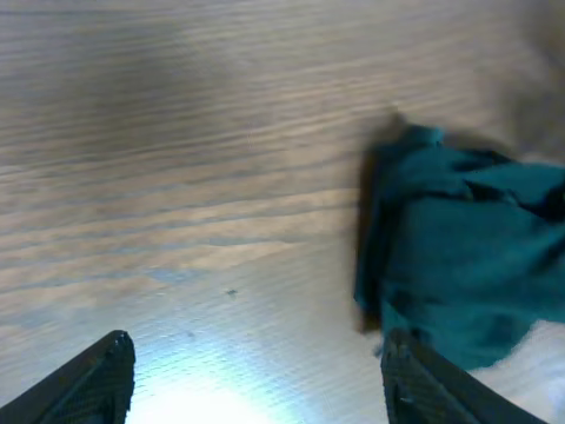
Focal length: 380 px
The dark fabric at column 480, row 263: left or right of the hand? right
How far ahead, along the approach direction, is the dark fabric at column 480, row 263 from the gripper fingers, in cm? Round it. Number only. 12
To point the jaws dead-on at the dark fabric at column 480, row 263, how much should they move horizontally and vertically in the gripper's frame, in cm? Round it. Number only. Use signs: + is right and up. 14, -5
